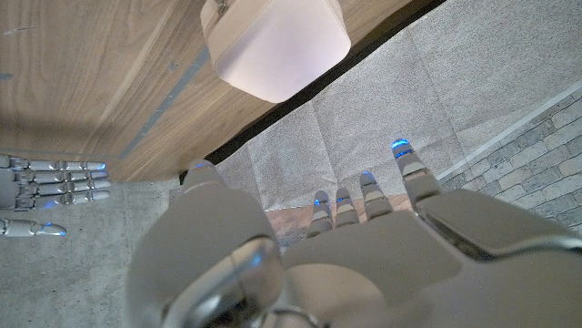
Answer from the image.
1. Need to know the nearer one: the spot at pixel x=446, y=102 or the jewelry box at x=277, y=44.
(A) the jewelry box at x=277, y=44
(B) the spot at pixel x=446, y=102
A
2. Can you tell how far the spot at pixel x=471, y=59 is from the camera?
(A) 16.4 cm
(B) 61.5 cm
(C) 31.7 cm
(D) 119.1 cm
C
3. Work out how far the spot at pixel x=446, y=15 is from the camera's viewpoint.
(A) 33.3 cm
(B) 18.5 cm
A
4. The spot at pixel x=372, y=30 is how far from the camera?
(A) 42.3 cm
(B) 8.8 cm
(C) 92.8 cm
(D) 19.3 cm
A
